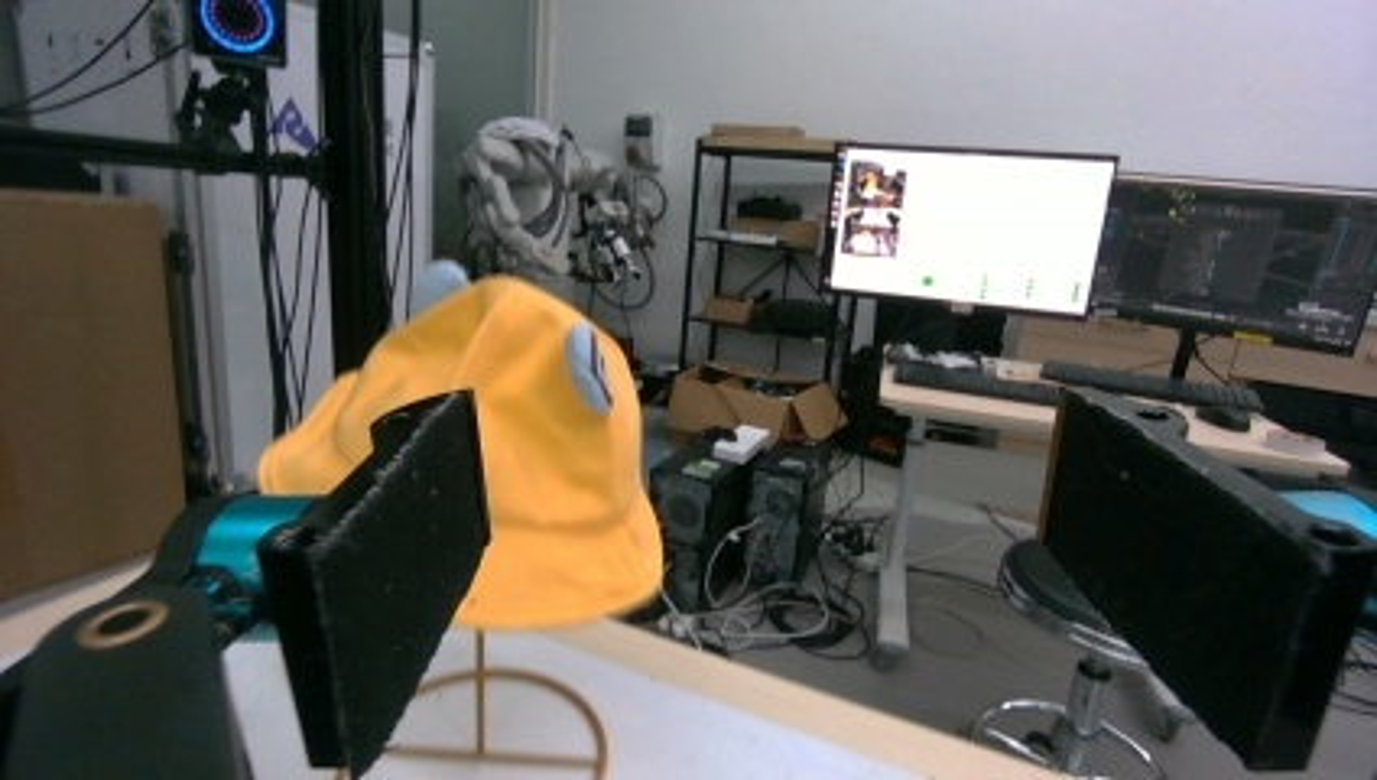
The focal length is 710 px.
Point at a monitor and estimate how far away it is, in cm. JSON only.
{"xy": [962, 225], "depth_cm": 160.7}
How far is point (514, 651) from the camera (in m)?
0.536
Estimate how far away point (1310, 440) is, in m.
1.257
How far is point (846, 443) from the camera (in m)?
2.918
